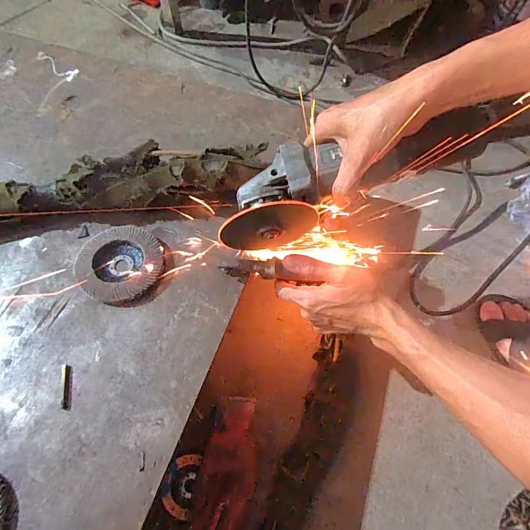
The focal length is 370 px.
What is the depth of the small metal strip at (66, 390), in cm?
36.7
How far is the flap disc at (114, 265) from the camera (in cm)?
43.0
